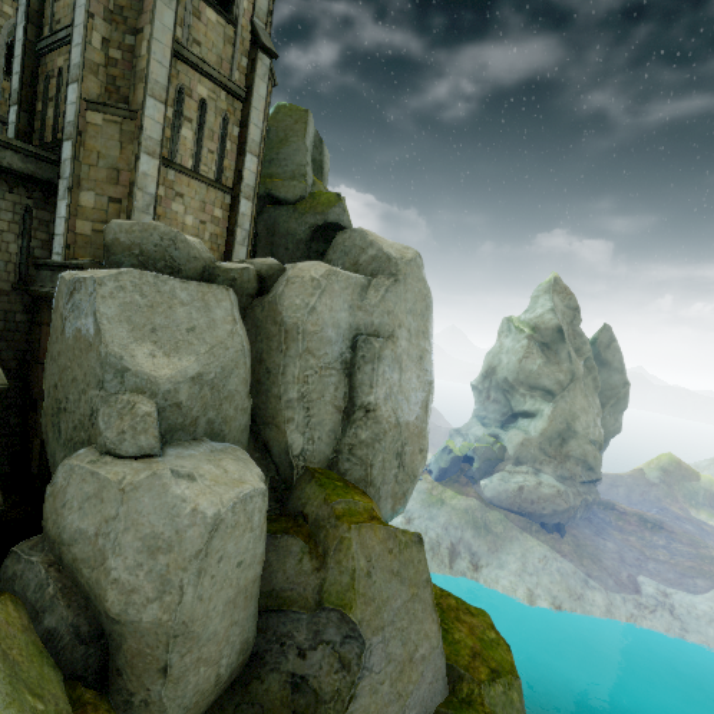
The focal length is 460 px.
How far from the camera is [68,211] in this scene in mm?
13380

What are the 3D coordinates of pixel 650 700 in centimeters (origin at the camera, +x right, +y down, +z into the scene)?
(2122, 2500, 3378)

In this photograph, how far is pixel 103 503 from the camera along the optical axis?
9.22 metres

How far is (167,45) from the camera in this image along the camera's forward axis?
14.0 metres

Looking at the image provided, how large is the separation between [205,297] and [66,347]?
3.70 metres

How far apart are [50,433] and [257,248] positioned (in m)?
11.4

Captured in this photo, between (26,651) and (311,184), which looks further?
(311,184)

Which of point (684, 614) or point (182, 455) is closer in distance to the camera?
point (182, 455)

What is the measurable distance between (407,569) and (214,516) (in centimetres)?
641

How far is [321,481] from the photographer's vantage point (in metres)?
13.7

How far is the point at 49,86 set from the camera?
15.3 metres

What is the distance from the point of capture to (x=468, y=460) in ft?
183

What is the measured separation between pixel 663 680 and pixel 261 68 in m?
48.6

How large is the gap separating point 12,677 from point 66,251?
36.3ft

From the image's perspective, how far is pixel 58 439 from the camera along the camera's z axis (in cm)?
1154

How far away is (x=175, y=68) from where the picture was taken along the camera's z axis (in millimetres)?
14852

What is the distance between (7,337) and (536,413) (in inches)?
2142

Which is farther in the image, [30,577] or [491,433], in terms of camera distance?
[491,433]

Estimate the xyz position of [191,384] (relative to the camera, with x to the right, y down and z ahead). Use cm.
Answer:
(-420, 72, 1136)

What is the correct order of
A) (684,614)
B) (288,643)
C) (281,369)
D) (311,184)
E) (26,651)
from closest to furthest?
(26,651)
(288,643)
(281,369)
(311,184)
(684,614)

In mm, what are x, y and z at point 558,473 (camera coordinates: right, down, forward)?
(22499, 13212, 52443)

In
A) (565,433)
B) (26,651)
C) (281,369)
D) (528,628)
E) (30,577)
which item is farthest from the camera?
(565,433)

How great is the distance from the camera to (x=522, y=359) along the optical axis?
5991 cm
